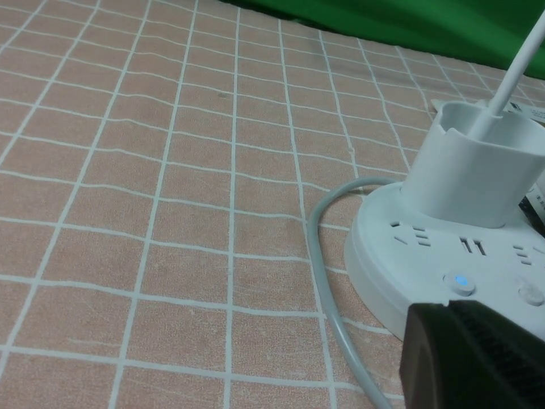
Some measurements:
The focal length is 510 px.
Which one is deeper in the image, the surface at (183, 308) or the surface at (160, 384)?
the surface at (183, 308)

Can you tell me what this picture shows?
A white rounded device with a cup-like holder and a grey cable sits on a brownish surface covered in a grid of pale lines, with green material behind it.

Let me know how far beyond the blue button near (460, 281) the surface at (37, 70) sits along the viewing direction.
about 13.3 centimeters

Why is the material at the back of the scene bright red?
It's green, not red.

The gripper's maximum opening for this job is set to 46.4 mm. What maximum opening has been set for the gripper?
The gripper's maximum opening is set to 46.4 mm.

